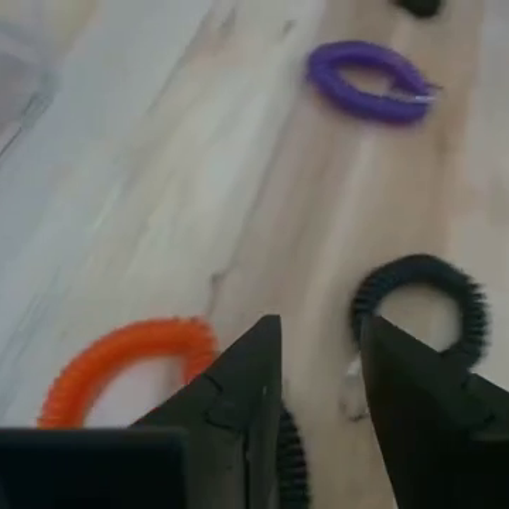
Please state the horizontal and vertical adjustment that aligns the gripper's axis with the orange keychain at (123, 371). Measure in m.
0.060 m to the left and 0.026 m down

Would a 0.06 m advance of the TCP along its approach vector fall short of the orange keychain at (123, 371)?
no

